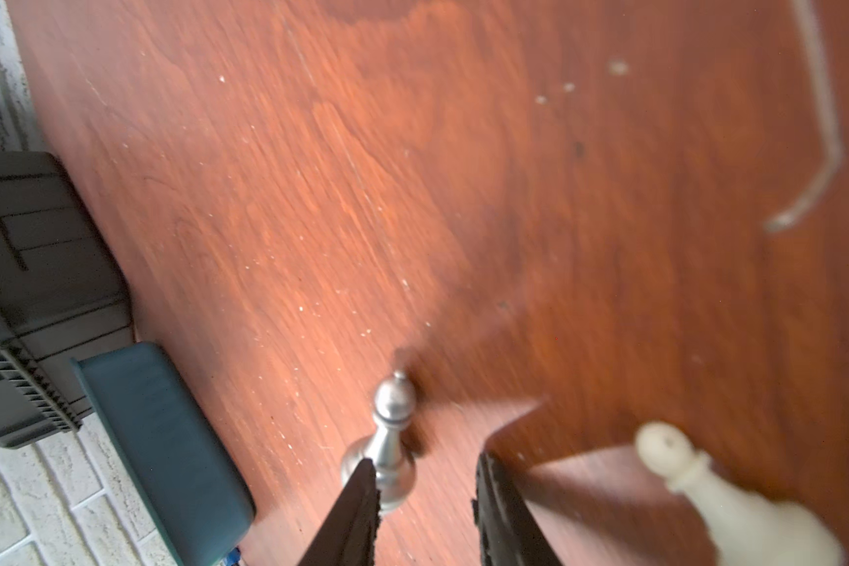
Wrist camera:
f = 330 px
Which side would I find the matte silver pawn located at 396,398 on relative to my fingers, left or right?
Left
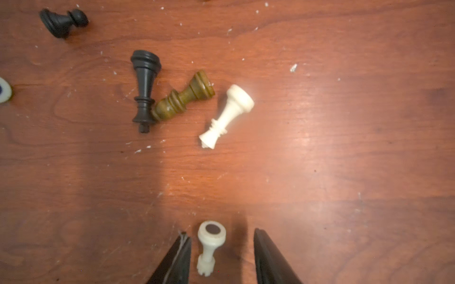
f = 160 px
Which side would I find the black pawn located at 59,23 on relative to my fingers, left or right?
Left
